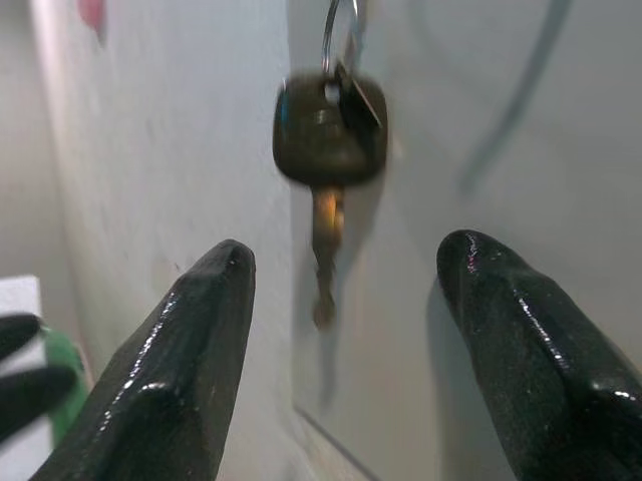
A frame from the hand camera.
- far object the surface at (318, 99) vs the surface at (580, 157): surface at (318, 99)
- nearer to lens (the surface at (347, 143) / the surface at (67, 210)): surface at (347, 143)
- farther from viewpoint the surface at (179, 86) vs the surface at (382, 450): surface at (179, 86)
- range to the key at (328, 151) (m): 0.113
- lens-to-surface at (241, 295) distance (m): 0.085
